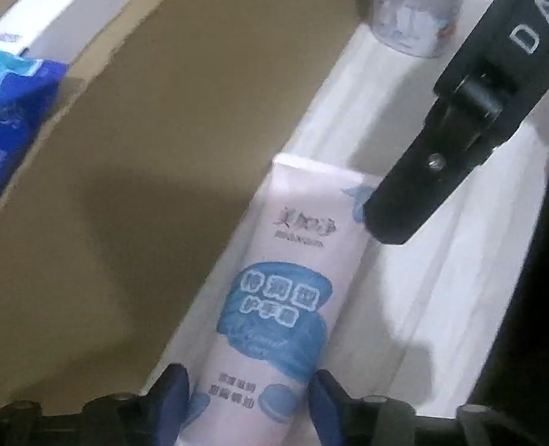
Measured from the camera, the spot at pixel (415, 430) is 0.089 meters away.
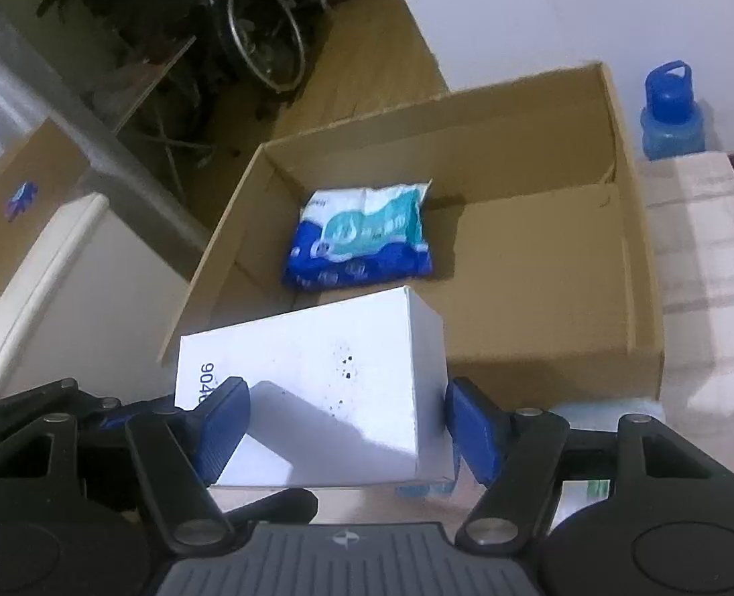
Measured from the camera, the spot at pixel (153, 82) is 1.257 meters away.
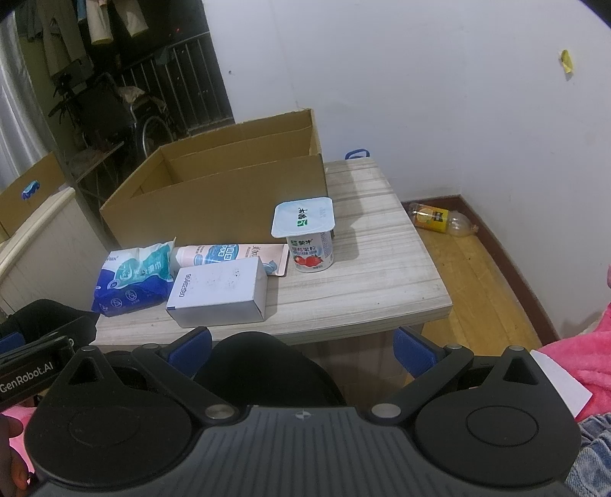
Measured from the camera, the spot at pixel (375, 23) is 0.715 meters away.
